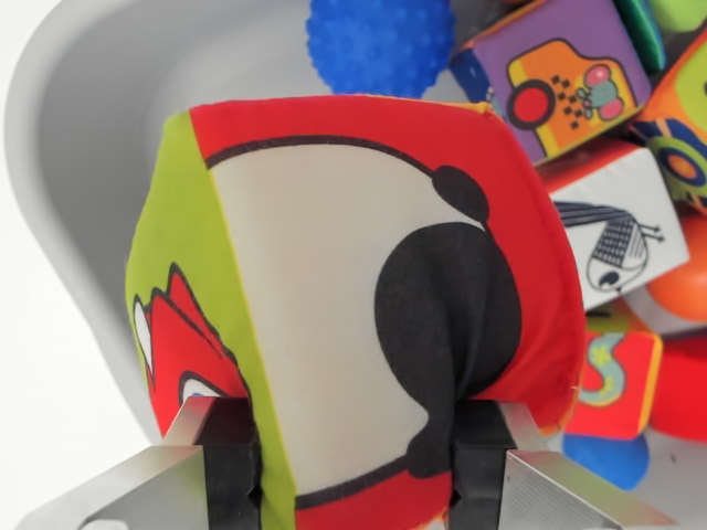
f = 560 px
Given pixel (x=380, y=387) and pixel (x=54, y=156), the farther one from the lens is pixel (x=54, y=156).
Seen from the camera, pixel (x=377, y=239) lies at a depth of 10 centimetres.
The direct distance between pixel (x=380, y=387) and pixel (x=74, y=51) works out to 28 centimetres.
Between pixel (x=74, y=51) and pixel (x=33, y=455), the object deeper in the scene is pixel (x=33, y=455).
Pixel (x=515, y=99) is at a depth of 31 centimetres.
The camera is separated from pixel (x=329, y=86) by 35 centimetres.
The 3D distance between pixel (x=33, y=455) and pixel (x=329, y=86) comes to 41 centimetres.
